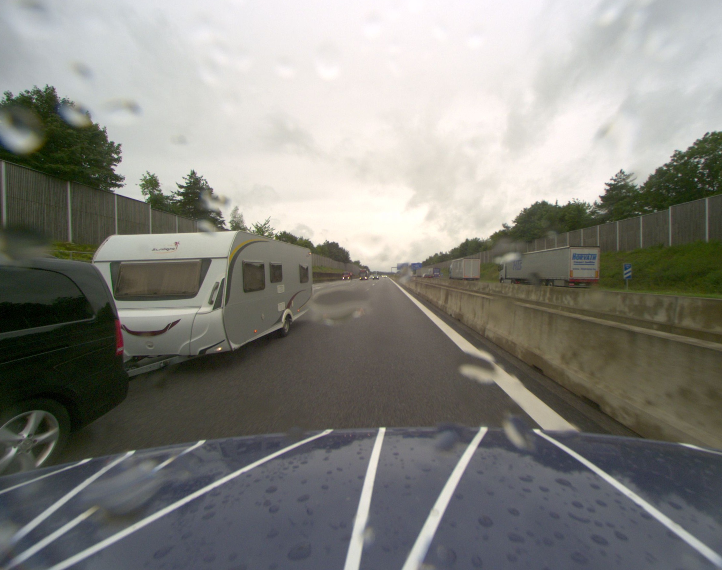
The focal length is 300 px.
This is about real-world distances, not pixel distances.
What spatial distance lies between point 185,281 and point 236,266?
0.84 m

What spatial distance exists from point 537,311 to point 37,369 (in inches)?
532

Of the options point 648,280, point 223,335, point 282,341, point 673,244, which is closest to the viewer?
point 223,335

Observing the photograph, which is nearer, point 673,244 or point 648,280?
point 648,280

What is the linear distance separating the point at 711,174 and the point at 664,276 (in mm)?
17872

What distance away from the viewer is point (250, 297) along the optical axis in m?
6.07

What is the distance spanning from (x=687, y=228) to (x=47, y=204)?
196 feet

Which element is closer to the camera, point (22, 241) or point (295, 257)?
point (22, 241)

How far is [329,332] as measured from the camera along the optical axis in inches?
356

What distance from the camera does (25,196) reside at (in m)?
22.2

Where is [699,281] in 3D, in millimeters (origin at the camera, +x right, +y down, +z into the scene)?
(29236, -250, 23892)

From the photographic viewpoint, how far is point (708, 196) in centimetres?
3363

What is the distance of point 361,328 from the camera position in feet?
31.1

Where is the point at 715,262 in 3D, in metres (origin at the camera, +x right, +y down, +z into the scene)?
(31.76, -2.01, 24.56)

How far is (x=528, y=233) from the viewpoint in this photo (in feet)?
223

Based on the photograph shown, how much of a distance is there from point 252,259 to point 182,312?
4.88 feet

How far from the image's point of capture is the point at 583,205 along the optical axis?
52.1 m

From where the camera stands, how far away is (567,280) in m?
24.9

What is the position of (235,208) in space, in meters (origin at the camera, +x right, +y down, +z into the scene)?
(-23.45, -14.34, 58.06)

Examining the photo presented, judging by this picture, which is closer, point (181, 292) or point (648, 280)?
point (181, 292)

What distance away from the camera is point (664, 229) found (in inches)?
1328

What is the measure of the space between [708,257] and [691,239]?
636 centimetres

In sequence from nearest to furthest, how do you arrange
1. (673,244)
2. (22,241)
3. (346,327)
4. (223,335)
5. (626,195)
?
1. (22,241)
2. (223,335)
3. (346,327)
4. (673,244)
5. (626,195)
